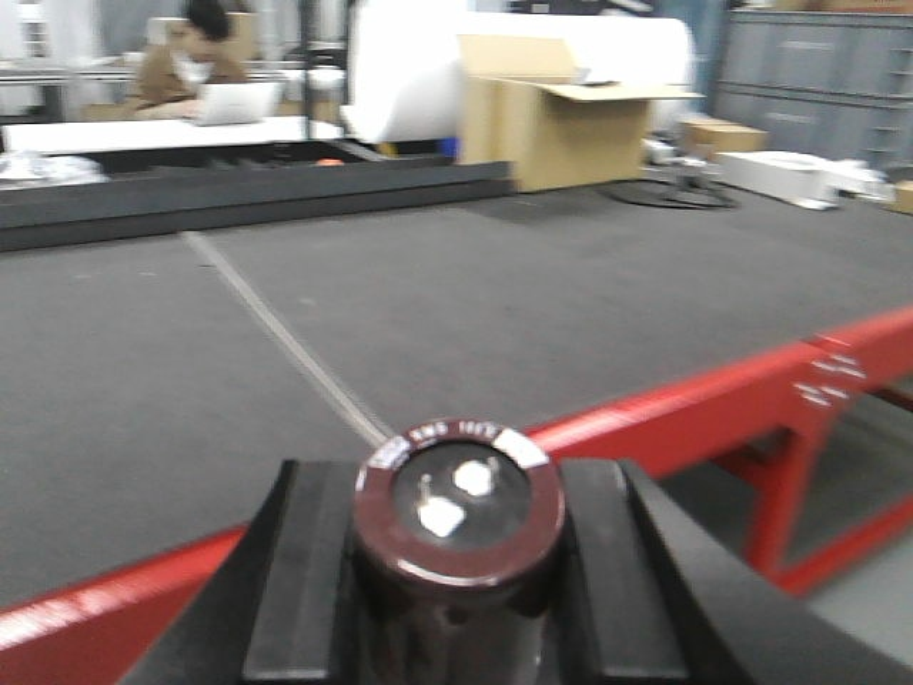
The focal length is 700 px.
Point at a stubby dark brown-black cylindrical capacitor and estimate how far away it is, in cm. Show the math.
Pixel: (461, 498)
Edge pixels: (358, 552), (554, 552)
Span in the image = 554 - 358 = 196 px
Actual span ~ 2.5 cm
Depth = focal length * actual span / span in the image = 700 * 2.5 / 196 = 8.9 cm
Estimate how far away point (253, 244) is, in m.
1.353
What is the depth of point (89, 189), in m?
1.296
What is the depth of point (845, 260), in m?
1.149
